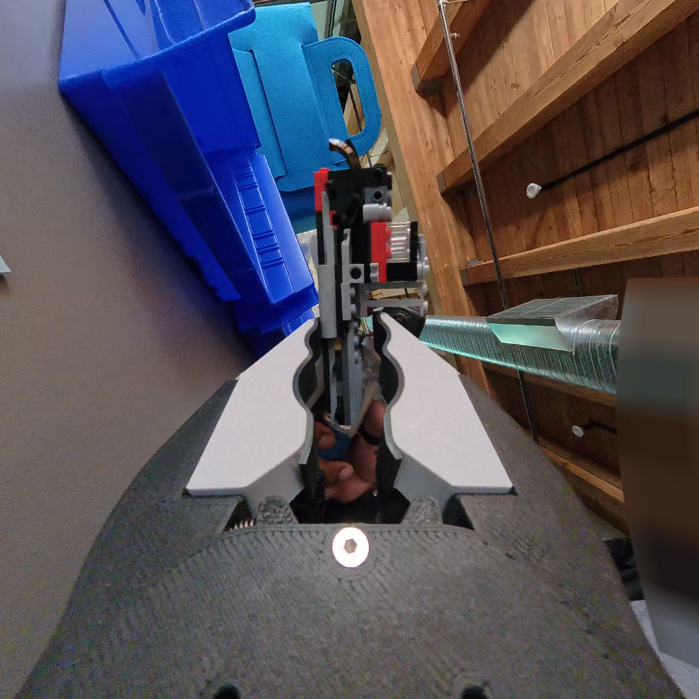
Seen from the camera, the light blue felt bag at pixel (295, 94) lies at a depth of 491 mm.
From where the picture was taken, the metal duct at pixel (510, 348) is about 2497 mm away.
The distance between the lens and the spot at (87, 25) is 167 mm.
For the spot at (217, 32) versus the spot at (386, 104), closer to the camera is the spot at (217, 32).
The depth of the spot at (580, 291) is 2723 mm.
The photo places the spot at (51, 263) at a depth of 101 mm.
